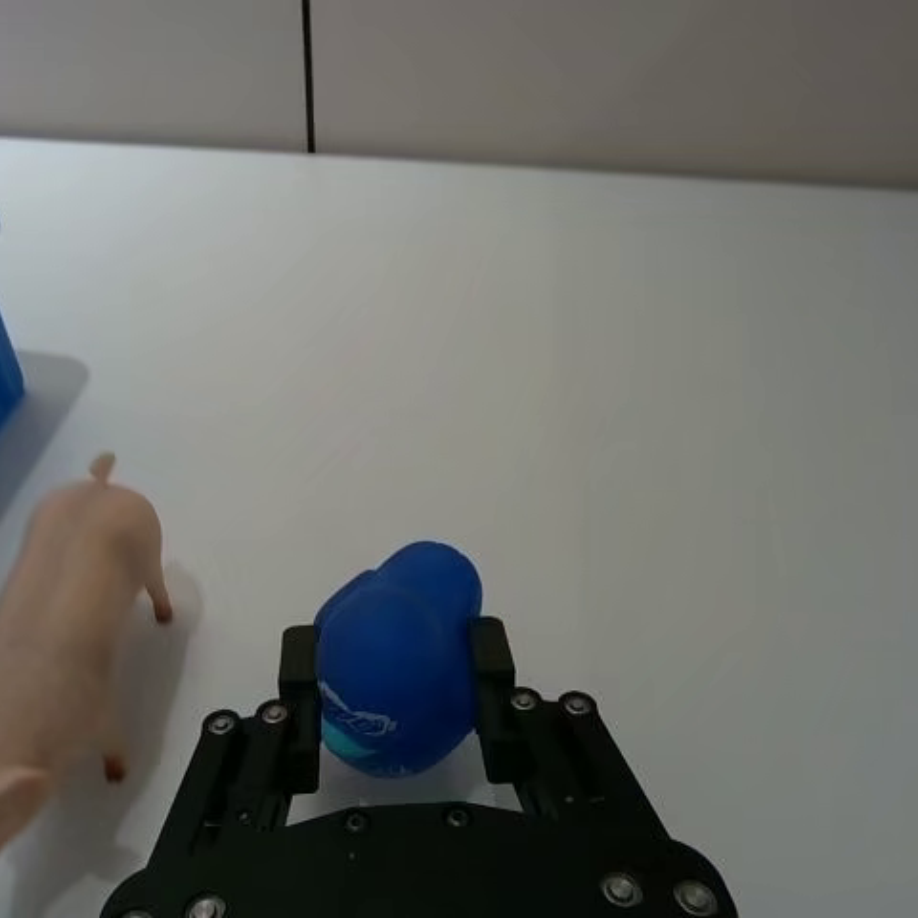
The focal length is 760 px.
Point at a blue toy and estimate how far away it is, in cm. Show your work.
Position in the image: (398, 607)
Edges: (316, 659), (469, 659)
Apparent size = 469 − 316 = 153 px
Actual size ≈ 3.3 cm
Distance = focal length × actual size ÷ apparent size = 760 × 3.3 ÷ 153 = 16.4 cm
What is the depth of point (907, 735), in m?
0.189
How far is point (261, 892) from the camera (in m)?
0.099
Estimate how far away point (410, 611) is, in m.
0.161
